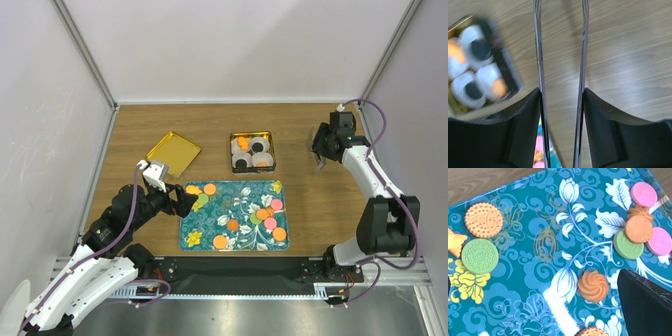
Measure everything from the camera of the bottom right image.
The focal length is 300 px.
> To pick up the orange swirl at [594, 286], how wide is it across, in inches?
Looks like 1.6 in.
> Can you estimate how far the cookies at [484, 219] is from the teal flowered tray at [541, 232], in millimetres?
Somewhere around 77 mm.
